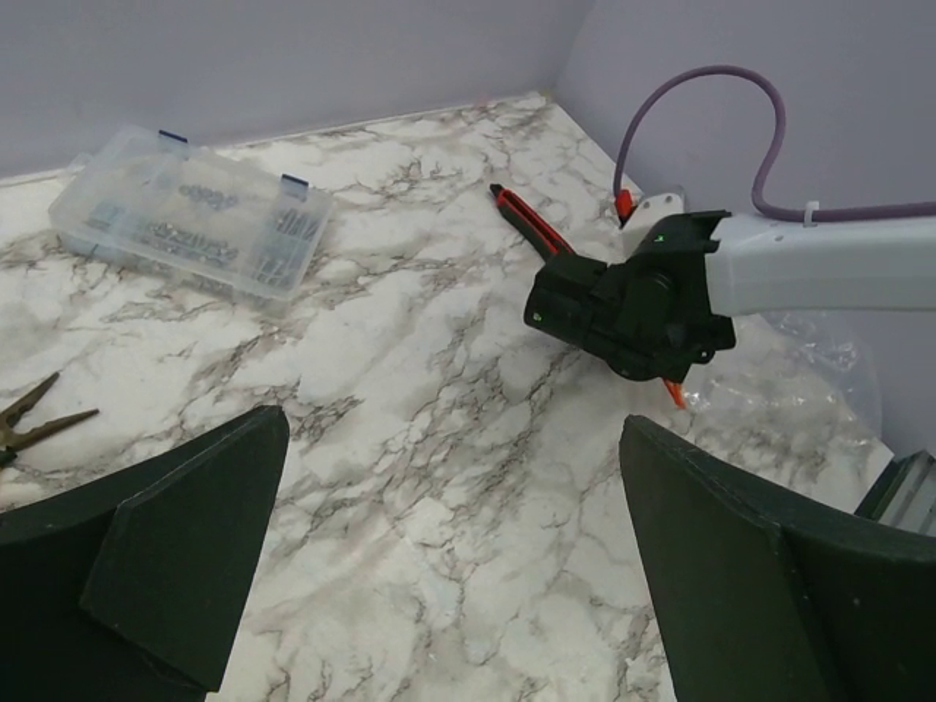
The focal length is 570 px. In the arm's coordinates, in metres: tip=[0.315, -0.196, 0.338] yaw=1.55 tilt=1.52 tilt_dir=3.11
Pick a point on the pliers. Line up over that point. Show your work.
Pliers: at (15, 442)
Where the gripper would land: (310, 648)
Gap right in the image ≈ -0.218 m
Gap up in the image ≈ 0.111 m
Image right, in the arm's axes = (cos(yaw), sin(yaw)) = (cos(1.55), sin(1.55)) = (0.021, 1.000)
Image up, in the arm's axes = (-sin(yaw), cos(yaw)) = (-1.000, 0.021)
Move = gap right × image right + gap up × image up = -0.218 × (0.021, 1.000) + 0.111 × (-1.000, 0.021) = (-0.116, -0.216) m
New position = tip + move = (0.315, -0.196) + (-0.116, -0.216) = (0.199, -0.412) m
Length of the move = √((-0.116)² + (-0.216)²) = 0.245 m
Lined up before moving (within 0.02 m)? 0.245 ≥ 0.02, so no
